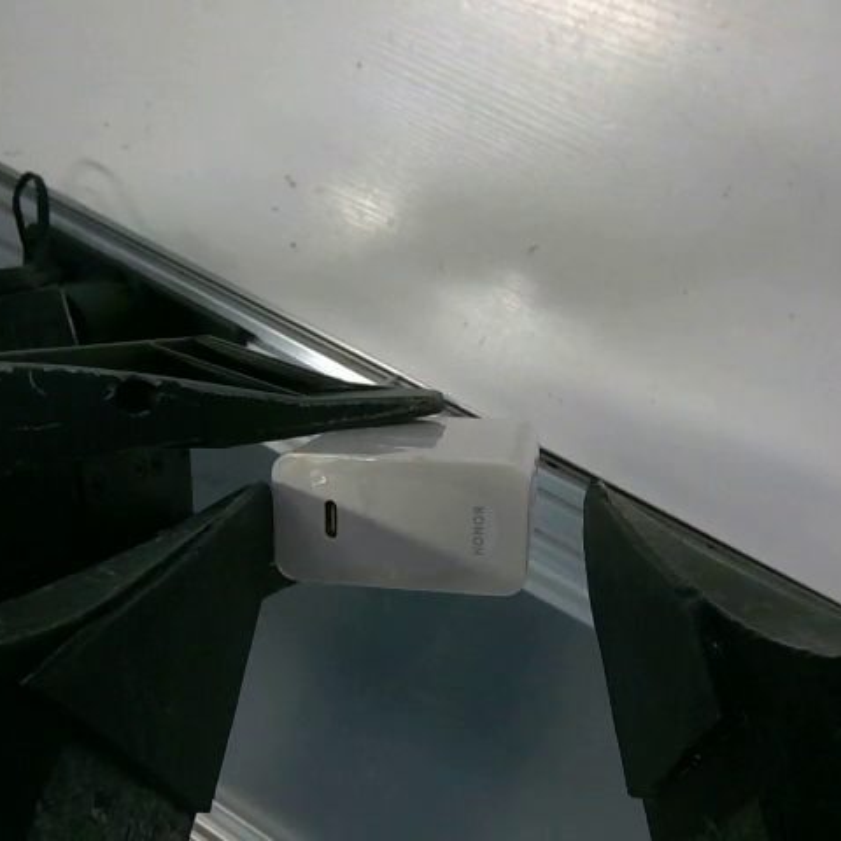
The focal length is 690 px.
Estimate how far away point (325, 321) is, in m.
0.469
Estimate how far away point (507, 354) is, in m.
0.431
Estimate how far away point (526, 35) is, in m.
0.369
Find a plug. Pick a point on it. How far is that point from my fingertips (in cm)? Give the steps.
Where the fingertips would meet: at (425, 503), depth ≈ 14.9 cm
Plug: at (410, 507), depth ≈ 14.2 cm
Ahead = object depth - fingertip depth = 14.2 - 14.9 = -0.7 cm
Right of the fingertips ≈ -0.3 cm
Down from the fingertips ≈ 0.0 cm
Total distance = √(ahead² + right² + down²) = √((-0.7)² + (-0.3)² + 0.0²) = 0.8 cm
